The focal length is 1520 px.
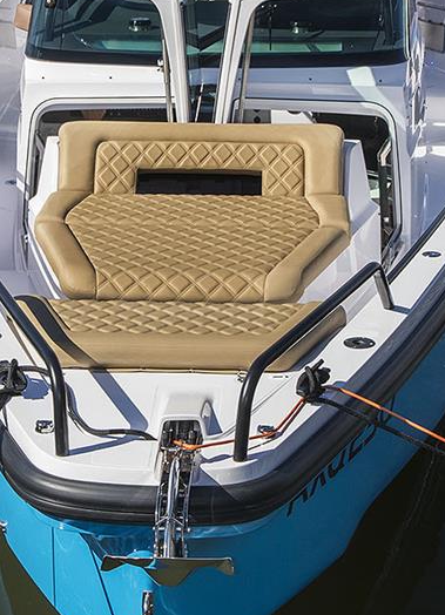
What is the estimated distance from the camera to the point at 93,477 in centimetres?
439

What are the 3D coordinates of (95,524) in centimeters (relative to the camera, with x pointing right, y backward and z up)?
(-36, -439, -62)

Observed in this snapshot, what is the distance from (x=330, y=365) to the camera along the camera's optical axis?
16.3ft

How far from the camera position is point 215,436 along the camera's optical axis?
4579 mm

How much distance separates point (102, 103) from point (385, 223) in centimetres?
133

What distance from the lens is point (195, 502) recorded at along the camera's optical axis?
434 cm

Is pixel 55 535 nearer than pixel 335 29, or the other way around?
pixel 55 535

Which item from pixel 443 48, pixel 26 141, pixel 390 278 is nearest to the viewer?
pixel 390 278

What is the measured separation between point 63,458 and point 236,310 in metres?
1.12

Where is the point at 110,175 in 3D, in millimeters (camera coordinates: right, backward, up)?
(-456, -6175, 539)

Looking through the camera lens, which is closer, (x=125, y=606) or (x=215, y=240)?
(x=125, y=606)

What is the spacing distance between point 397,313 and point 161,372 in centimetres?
89

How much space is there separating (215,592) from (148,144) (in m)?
2.14

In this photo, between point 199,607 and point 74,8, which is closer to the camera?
point 199,607

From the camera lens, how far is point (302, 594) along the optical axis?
535 centimetres

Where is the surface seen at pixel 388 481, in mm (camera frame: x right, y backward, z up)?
(608, -5669, -637)

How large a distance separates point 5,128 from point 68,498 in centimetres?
352

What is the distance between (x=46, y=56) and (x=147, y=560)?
308cm

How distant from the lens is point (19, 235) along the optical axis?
6361 millimetres

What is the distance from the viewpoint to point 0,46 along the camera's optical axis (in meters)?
8.46

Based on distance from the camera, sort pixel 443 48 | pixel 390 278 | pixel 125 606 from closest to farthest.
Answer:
pixel 125 606, pixel 390 278, pixel 443 48

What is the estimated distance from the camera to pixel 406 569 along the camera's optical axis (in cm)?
597

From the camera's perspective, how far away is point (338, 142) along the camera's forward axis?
6.19m
